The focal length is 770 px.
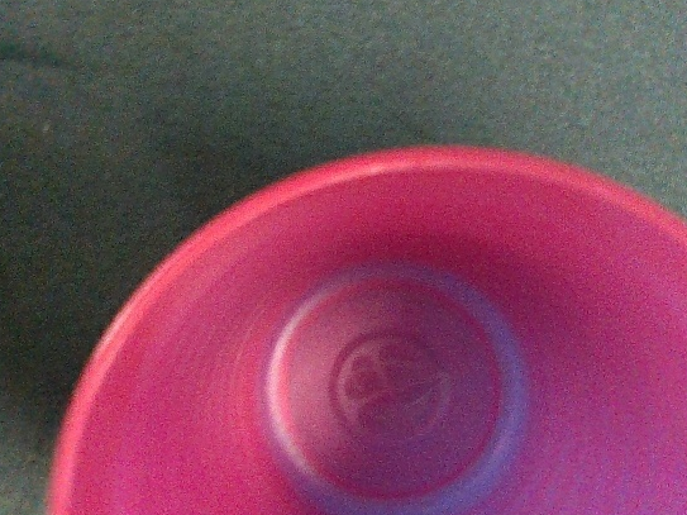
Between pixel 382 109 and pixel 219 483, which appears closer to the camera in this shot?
pixel 219 483

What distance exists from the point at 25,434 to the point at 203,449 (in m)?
0.07

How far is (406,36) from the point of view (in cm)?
17.2

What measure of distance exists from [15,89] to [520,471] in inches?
5.27

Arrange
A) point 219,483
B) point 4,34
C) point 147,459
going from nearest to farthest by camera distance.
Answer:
point 147,459 < point 219,483 < point 4,34

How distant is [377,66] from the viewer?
17.2cm

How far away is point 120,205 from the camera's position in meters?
0.17

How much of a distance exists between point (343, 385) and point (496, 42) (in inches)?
3.27

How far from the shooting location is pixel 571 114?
0.566 ft

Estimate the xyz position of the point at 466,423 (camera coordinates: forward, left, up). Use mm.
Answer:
(157, -25, -33)

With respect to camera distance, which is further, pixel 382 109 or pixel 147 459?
pixel 382 109

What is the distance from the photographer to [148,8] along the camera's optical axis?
17.1 cm

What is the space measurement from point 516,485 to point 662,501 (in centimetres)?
3.8

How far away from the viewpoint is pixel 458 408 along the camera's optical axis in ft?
0.52

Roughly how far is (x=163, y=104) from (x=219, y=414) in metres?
0.08

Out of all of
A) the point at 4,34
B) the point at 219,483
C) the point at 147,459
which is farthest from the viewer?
the point at 4,34

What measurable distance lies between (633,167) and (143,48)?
11.2 centimetres

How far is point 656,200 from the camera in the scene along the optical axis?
173mm

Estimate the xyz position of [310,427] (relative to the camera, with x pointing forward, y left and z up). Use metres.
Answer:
(0.155, 0.007, -0.034)

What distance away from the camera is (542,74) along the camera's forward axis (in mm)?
173

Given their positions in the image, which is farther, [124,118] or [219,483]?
[124,118]

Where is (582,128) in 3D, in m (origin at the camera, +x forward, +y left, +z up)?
(0.173, -0.053, 0.029)

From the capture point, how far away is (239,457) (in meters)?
0.14
